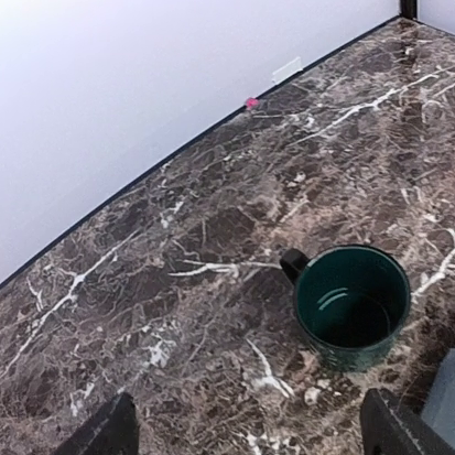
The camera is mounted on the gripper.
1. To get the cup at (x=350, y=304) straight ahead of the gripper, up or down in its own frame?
down
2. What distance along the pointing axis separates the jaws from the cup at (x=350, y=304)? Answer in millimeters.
208 millimeters
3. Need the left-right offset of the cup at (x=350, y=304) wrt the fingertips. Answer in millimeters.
97 millimeters right
